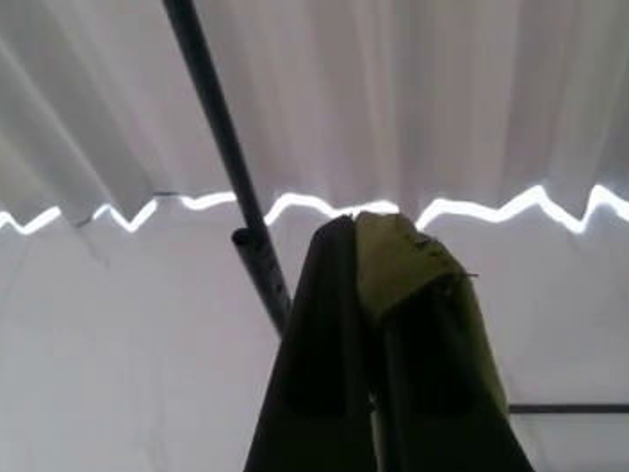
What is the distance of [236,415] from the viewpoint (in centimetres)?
128.9

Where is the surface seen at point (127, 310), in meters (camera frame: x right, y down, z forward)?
(-0.489, 0.197, 1.502)

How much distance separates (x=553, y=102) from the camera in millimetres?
1252

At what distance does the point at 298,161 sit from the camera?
4.772ft

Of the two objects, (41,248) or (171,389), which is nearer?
(171,389)

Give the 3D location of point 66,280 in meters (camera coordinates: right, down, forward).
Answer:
(-0.689, 0.125, 1.594)

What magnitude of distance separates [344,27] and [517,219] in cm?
68.1

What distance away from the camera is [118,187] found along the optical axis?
153.7cm

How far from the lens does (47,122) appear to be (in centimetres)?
137.5

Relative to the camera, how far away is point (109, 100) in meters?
1.32

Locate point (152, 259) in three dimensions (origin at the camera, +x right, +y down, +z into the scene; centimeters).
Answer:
(-44.7, 6.5, 159.2)

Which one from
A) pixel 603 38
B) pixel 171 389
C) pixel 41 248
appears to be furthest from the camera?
pixel 41 248

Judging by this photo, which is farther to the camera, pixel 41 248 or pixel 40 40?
pixel 41 248

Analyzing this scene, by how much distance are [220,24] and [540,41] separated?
63.2 centimetres

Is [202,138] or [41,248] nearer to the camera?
[202,138]

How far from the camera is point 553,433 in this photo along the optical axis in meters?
1.16

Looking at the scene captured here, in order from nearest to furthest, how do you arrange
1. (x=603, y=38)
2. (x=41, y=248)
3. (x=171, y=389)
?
(x=603, y=38)
(x=171, y=389)
(x=41, y=248)

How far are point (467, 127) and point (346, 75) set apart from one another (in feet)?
1.01

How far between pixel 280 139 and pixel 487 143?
19.18 inches

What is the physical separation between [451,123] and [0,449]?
1295mm

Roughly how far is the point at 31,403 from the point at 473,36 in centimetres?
130.6

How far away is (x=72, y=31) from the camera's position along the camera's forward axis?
117.6 centimetres

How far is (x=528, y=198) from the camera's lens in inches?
58.60
